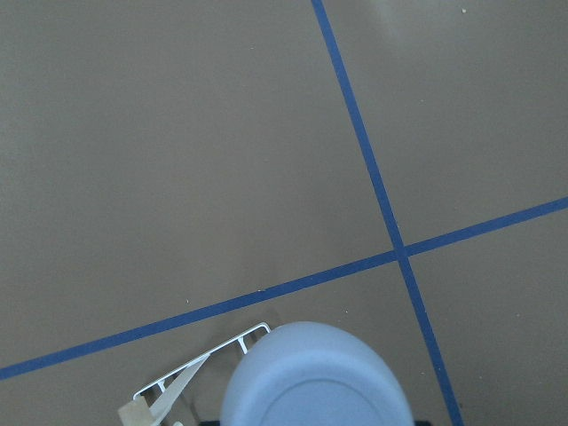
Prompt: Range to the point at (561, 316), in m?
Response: Depth: 0.382 m.

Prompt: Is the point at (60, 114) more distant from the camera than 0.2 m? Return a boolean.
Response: true

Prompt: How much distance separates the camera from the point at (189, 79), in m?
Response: Roughly 0.409 m.

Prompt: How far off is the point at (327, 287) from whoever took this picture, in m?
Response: I'd say 0.385 m.

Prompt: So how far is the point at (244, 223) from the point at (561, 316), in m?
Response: About 0.308 m apart.

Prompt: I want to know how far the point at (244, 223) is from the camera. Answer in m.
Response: 0.392 m, roughly.

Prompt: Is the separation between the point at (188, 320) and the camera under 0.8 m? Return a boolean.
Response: true

